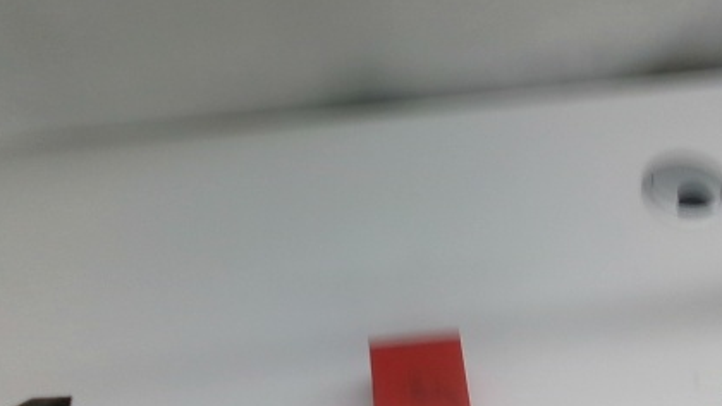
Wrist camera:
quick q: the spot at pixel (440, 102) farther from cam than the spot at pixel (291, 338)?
Yep.
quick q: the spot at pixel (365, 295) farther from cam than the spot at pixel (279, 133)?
Nope.
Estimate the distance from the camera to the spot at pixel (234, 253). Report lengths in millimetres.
518 millimetres from the camera.
